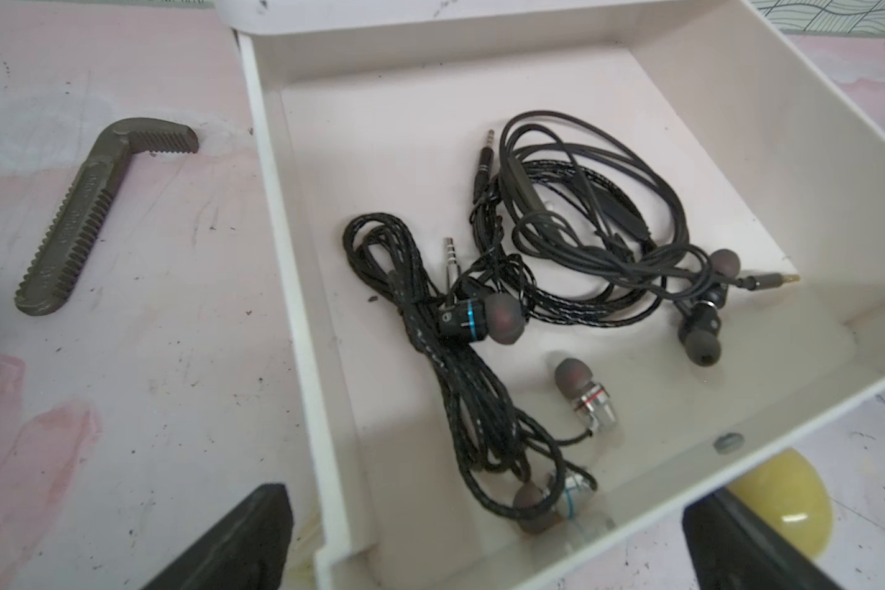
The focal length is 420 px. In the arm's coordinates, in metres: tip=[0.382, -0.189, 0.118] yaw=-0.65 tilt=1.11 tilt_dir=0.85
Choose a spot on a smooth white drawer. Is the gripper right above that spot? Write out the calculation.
Smooth white drawer: pixel (868, 229)
Going straight down, the gripper lands at: (483, 512)
Offset right in the image: about 0.139 m
Offset up in the image: about 0.085 m
Image right, in the arm's axes = (cos(yaw), sin(yaw)) = (cos(-0.65), sin(-0.65)) = (0.796, -0.605)
Image up, in the arm's axes = (-sin(yaw), cos(yaw)) = (0.605, 0.796)
Move = offset right * image right + offset up * image up = 0.139 * (0.796, -0.605) + 0.085 * (0.605, 0.796) = (0.162, -0.016) m
Goal = tip + move = (0.382, -0.189) + (0.162, -0.016) = (0.544, -0.205) m
Distance to move = sqrt(0.162^2 + (-0.016)^2) = 0.163 m
Lined up (within 0.02 m)? 0.163 >= 0.02, so no
